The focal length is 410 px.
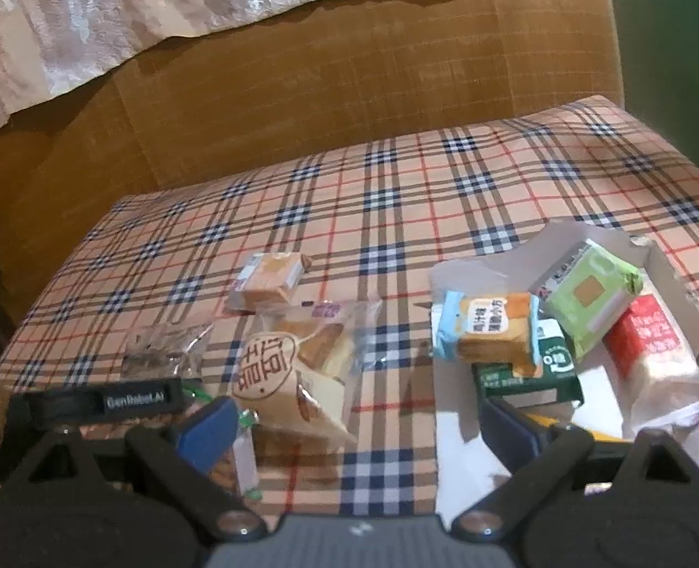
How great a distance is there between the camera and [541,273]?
0.870ft

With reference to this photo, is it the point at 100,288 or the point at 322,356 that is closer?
the point at 322,356

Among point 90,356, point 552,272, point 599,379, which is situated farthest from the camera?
point 90,356

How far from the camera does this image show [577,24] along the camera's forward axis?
0.600 meters

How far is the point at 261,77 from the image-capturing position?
0.669 metres

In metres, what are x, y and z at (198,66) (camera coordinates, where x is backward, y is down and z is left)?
(-0.642, -0.397, 0.275)

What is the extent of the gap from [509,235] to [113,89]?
748 millimetres

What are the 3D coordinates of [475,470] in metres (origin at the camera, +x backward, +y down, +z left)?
(-0.191, 0.096, -0.065)

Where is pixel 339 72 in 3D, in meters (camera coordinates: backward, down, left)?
(-0.676, -0.382, 0.020)

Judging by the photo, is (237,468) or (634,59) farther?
(634,59)

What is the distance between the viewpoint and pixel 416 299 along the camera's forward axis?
1.003 ft

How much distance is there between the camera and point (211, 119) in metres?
0.705

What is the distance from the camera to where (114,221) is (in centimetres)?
62.6

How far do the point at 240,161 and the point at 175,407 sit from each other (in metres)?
0.633

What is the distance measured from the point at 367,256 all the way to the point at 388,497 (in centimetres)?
21.3

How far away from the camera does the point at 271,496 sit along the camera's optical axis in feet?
0.685

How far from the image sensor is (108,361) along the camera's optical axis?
1.104ft

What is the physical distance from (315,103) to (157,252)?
16.19 inches

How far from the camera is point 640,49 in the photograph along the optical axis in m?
0.544

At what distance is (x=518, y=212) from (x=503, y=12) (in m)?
0.533

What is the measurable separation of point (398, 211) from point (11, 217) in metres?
0.941

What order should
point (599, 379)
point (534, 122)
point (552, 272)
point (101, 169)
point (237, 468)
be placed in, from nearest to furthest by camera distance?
point (237, 468)
point (599, 379)
point (552, 272)
point (534, 122)
point (101, 169)

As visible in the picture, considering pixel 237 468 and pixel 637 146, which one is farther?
pixel 637 146
